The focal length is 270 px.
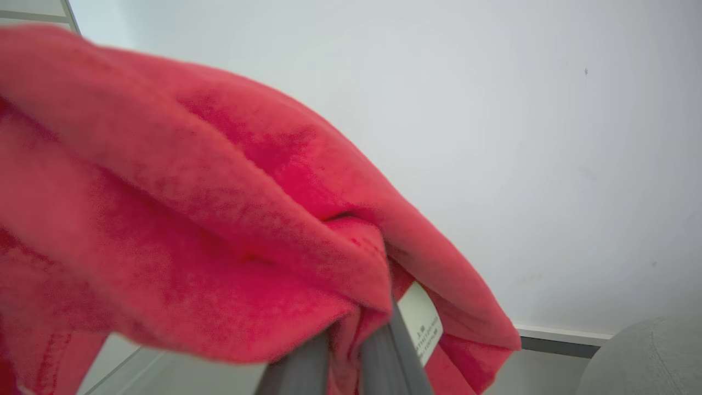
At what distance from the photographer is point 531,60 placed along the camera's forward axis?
1.328ft

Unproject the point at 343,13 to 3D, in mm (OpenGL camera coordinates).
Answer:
(-12, 377, -487)

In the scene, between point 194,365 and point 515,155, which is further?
point 194,365

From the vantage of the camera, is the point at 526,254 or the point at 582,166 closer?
the point at 582,166

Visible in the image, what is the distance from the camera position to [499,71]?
429 millimetres

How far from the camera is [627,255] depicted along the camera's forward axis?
1.519 feet

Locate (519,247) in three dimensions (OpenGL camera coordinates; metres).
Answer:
(0.346, -0.061, -0.543)

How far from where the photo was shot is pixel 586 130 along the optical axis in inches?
16.25

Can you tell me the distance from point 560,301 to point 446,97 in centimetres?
48.7

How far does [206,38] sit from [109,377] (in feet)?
2.810

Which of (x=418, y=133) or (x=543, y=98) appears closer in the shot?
(x=543, y=98)

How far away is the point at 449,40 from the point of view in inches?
17.29

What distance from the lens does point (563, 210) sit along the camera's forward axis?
1.567ft

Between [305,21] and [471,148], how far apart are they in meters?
0.407

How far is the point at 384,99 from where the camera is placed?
1.730 ft

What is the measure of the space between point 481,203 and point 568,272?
0.730 feet

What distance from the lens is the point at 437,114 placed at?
1.635 ft

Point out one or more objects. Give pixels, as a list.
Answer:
- red cloth (192, 220)
- white label (419, 321)
